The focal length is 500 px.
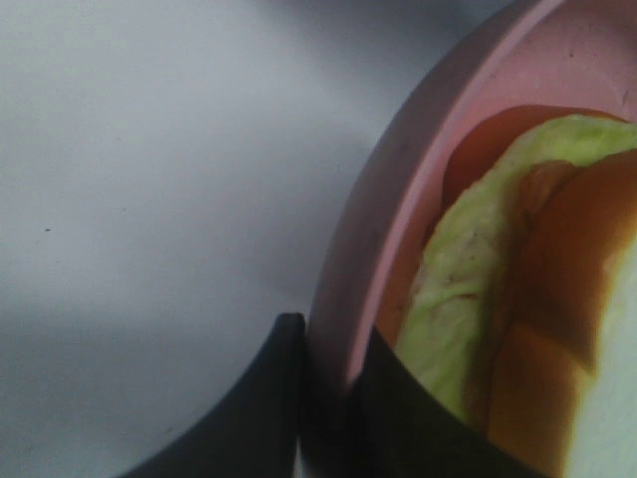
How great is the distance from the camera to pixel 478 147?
0.12 meters

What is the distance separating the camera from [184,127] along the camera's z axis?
0.23 metres

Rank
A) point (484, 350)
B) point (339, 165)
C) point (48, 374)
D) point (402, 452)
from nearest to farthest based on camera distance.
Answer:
point (402, 452) → point (484, 350) → point (48, 374) → point (339, 165)

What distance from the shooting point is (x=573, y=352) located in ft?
0.35

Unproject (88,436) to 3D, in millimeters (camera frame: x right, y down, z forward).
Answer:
(-106, 100, 232)

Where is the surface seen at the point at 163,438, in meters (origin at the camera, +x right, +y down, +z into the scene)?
(-0.079, 0.112, 0.256)

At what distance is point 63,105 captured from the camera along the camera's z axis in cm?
20.0

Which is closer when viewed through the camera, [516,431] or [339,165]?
[516,431]

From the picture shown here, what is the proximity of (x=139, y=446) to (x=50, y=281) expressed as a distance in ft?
0.32

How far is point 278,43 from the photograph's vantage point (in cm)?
25.2

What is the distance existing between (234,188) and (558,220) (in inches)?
6.66

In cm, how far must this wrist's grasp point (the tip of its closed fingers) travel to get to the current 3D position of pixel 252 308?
15.8

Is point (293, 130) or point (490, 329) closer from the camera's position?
point (490, 329)

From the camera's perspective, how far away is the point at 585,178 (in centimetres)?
11.7

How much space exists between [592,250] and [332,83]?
19.5 centimetres

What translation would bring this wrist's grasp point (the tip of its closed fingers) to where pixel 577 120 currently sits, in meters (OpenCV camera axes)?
(0.067, -0.057, 0.009)

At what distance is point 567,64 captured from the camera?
141 millimetres

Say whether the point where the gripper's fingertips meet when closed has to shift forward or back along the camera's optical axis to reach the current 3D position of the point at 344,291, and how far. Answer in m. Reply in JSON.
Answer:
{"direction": "back", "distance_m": 0.030}

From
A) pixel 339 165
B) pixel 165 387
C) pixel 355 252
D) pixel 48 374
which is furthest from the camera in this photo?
pixel 339 165

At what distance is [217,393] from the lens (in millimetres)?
270

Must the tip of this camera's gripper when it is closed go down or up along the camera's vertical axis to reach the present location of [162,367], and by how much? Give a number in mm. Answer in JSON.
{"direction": "down", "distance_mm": 42}

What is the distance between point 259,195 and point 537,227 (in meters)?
0.17

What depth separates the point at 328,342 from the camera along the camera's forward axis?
9.1 cm

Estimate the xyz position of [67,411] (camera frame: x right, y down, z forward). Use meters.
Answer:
(-0.112, 0.086, 0.224)

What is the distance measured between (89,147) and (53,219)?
0.03m

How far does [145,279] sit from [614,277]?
0.632 ft
